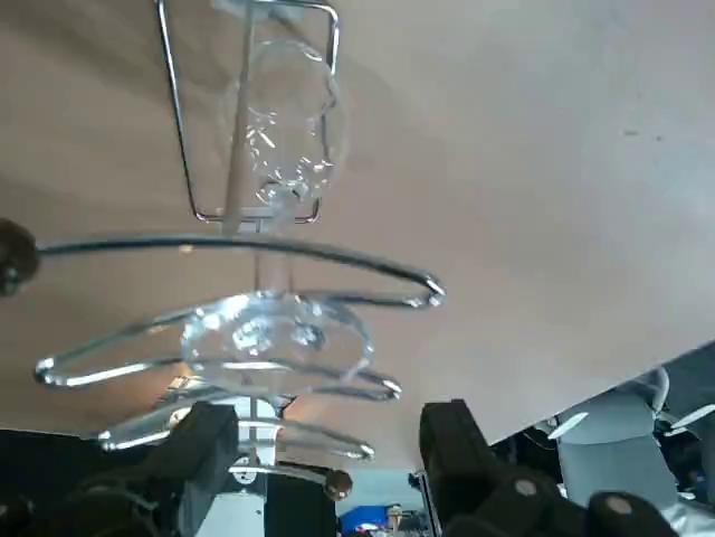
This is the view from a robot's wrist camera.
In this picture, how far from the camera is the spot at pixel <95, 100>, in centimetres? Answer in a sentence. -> Measured from the camera, the spot at pixel <95, 100> is 32.1 centimetres away.
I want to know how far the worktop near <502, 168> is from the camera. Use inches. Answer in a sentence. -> From the lens, the worktop near <502, 168> is about 16.6 inches away.
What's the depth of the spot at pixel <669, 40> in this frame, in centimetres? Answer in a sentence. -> From the viewpoint of this photo, the spot at pixel <669, 40> is 34.5 centimetres away.
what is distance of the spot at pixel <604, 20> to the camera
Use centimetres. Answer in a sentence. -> Along the camera's viewing axis, the spot at pixel <604, 20> is 32.6 centimetres out.
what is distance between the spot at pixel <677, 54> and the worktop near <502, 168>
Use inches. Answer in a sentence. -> The spot at pixel <677, 54> and the worktop near <502, 168> are 6.3 inches apart.
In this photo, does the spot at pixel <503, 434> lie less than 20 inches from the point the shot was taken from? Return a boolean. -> false
